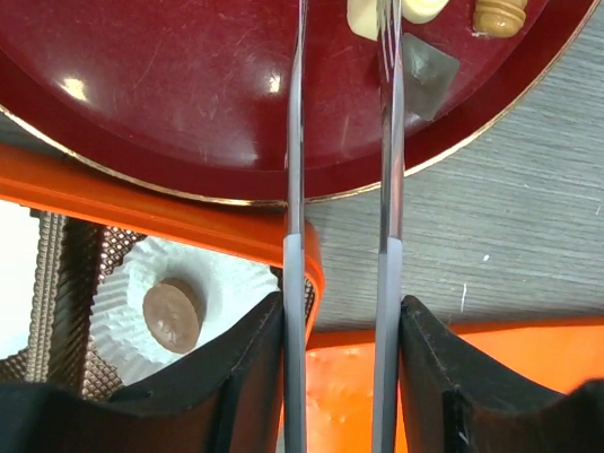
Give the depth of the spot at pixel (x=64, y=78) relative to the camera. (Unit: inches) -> 8.7 inches or so.
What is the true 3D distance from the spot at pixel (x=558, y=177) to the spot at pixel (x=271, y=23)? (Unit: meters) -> Straight line: 0.156 meters.
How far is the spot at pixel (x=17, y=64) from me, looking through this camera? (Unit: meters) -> It's 0.217 meters away.
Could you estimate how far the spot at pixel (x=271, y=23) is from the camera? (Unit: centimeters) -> I'd say 21.3 centimeters.
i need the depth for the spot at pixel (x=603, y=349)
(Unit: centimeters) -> It's 26.2 centimeters away.
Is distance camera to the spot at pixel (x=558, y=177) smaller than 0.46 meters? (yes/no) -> Yes
